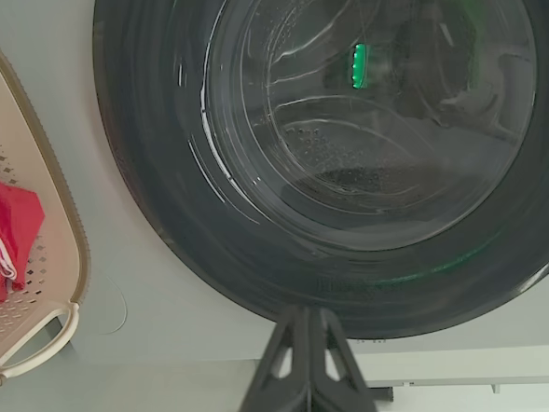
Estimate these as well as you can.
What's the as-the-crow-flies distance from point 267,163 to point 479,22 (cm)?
23.4
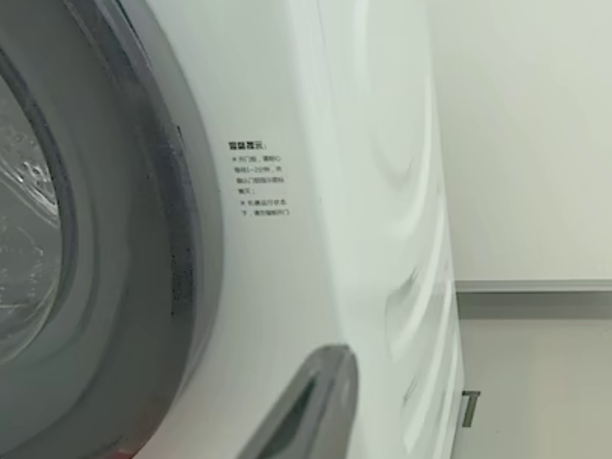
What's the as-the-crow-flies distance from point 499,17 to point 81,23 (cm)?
65.4
